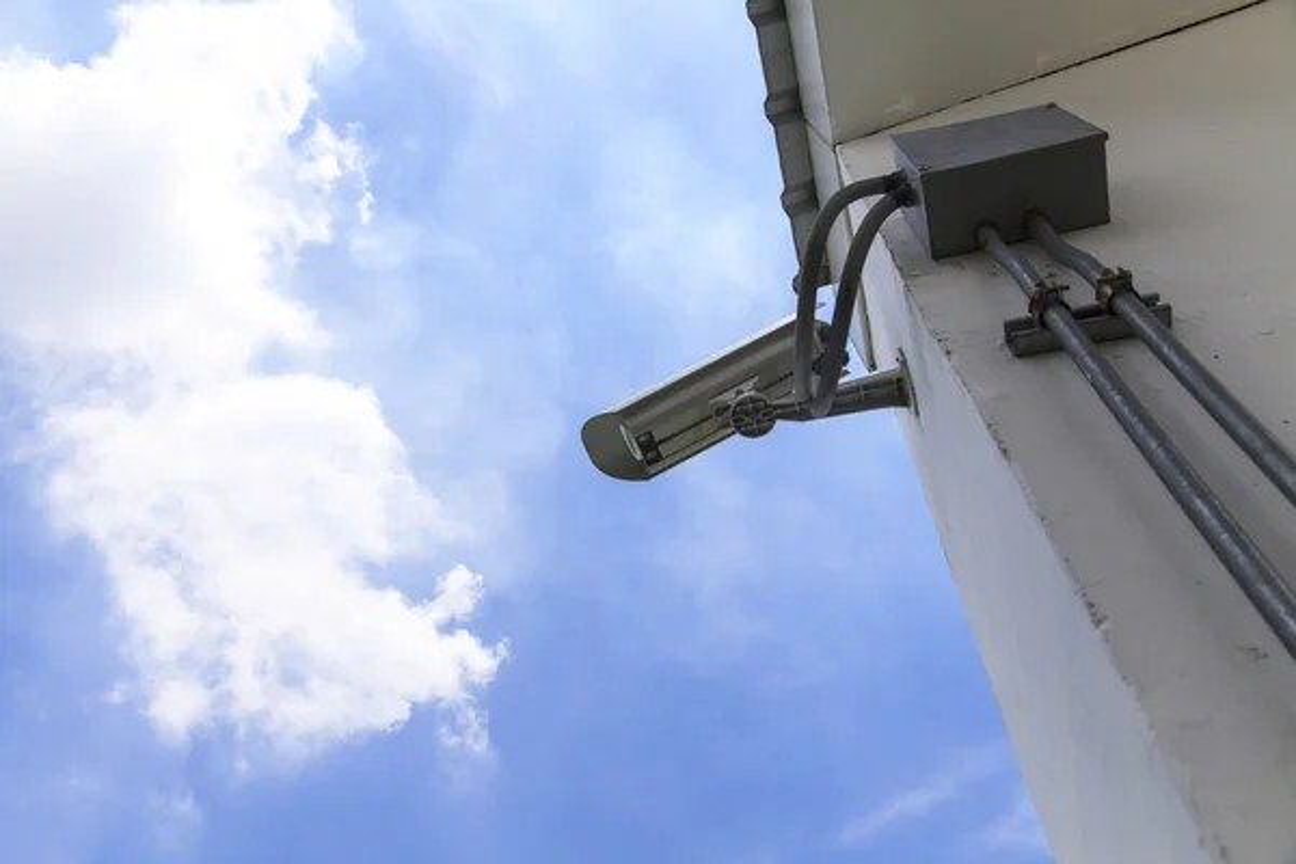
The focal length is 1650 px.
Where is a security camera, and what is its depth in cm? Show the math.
Position in the image: (720, 407)
Endpoints: (586, 446), (901, 368)
Apparent span = √((901 - 586)² + (446 - 368)²) = 325 px
Physical span ≈ 48.2 cm
Depth = focal length × physical span / apparent span = 1650 × 48.2 / 325 = 244.7 cm
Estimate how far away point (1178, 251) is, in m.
1.685
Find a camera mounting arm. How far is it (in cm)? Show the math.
Position in the image: (845, 402)
Endpoints: (729, 420), (910, 385)
Apparent span = √((910 - 729)² + (420 - 385)²) = 184 px
Physical span ≈ 23.3 cm
Depth = focal length × physical span / apparent span = 1650 × 23.3 / 184 = 208.9 cm
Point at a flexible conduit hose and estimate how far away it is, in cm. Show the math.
Position in the image: (843, 301)
Endpoints: (804, 402), (865, 180)
Apparent span = √((865 - 804)² + (402 - 180)²) = 230 px
Physical span ≈ 25.3 cm
Depth = focal length × physical span / apparent span = 1650 × 25.3 / 230 = 181.5 cm
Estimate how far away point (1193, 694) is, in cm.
128.5
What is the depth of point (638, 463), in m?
2.493
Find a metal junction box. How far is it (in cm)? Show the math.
Position in the image: (1003, 176)
Endpoints: (914, 189), (1104, 163)
Apparent span = √((1104 - 914)² + (189 - 163)²) = 192 px
Physical span ≈ 20.3 cm
Depth = focal length × physical span / apparent span = 1650 × 20.3 / 192 = 174.5 cm
